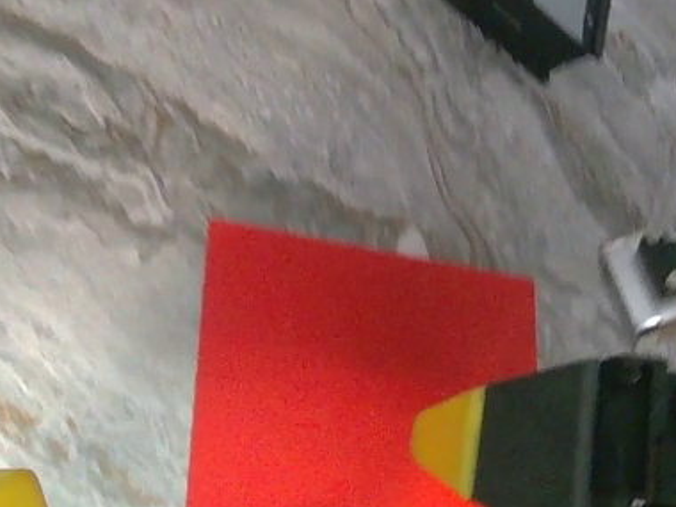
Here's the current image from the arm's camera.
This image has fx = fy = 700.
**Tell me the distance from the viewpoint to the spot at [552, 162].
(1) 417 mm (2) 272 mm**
1

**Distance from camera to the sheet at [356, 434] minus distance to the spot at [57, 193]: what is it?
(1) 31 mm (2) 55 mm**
2

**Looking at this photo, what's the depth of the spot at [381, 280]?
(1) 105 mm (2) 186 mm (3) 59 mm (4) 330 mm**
4

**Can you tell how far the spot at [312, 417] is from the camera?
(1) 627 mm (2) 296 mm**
2

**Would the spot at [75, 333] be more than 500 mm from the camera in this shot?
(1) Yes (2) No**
2

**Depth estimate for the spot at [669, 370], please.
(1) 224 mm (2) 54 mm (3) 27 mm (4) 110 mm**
1

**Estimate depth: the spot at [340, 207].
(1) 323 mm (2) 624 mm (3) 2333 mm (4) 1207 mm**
1

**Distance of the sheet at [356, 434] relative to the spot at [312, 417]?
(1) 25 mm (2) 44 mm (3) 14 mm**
1

